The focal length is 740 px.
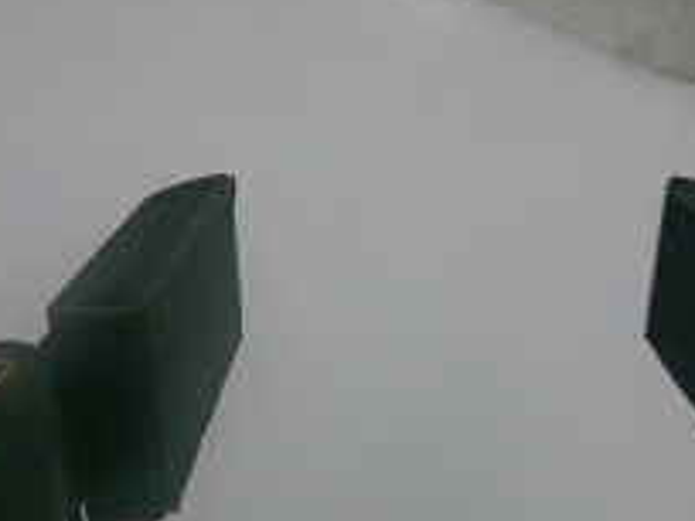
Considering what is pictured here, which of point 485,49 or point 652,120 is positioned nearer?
point 652,120

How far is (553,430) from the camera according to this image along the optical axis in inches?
8.18

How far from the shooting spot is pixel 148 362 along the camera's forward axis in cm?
7.6

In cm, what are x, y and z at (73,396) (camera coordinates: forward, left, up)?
(7.8, 2.8, -1.4)

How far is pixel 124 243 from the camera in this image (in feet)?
0.293

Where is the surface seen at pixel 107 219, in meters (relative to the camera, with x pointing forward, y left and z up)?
(0.257, 0.081, 0.014)

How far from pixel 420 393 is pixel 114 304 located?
14.9 centimetres

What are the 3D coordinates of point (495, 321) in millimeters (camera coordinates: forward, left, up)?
(238, -48, -20)

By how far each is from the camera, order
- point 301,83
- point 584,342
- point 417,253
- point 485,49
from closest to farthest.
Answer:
point 584,342 → point 417,253 → point 301,83 → point 485,49

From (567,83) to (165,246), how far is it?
32.1 cm

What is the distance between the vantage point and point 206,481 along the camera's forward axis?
18.7 centimetres

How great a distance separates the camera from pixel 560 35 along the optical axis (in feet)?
1.334

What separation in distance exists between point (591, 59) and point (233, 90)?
19.4 centimetres

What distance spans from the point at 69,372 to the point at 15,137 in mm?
238

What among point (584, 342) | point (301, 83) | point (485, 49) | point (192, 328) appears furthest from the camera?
point (485, 49)

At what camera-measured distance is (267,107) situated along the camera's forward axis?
321mm

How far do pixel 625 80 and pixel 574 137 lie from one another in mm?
75

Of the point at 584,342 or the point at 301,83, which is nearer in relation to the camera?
the point at 584,342

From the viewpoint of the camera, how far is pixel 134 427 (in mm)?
79

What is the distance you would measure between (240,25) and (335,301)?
0.643ft

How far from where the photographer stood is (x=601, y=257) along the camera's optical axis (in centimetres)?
26.7

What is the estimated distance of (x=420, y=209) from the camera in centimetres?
27.8

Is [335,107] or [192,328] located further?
[335,107]
